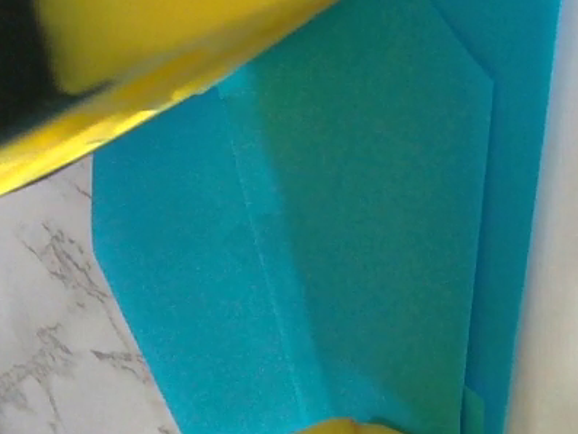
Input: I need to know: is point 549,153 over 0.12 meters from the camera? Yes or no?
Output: No
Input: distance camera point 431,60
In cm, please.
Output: 7.5 centimeters
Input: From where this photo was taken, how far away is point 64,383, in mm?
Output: 159 millimeters
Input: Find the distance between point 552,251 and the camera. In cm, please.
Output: 7.0 centimeters
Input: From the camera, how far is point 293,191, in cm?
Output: 9.4 centimeters
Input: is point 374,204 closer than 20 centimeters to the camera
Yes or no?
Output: Yes
